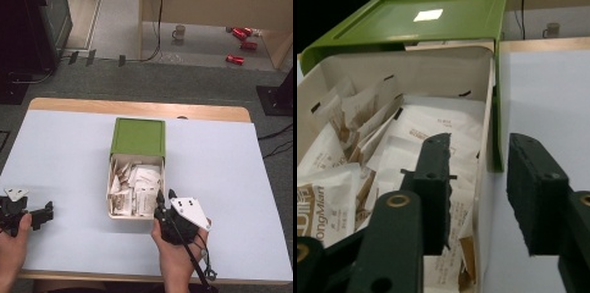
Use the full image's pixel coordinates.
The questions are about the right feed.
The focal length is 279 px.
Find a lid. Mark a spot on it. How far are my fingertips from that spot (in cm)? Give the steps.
Where the fingertips would meet: pixel (478, 155), depth ≈ 11.2 cm
Lid: pixel (416, 25), depth ≈ 21.3 cm
Forward = object depth - fingertip depth = 21.3 - 11.2 = 10.1 cm
Right of the fingertips ≈ -3.9 cm
Down from the fingertips ≈ -9.4 cm
Distance = sqrt(forward^2 + right^2 + down^2) = sqrt(10.1^2 + (-3.9)^2 + (-9.4)^2) = 14.3 cm
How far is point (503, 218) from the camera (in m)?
0.22
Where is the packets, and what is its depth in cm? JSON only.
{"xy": [339, 151], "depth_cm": 20.3}
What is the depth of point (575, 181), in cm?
23.8
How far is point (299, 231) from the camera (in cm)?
16.2
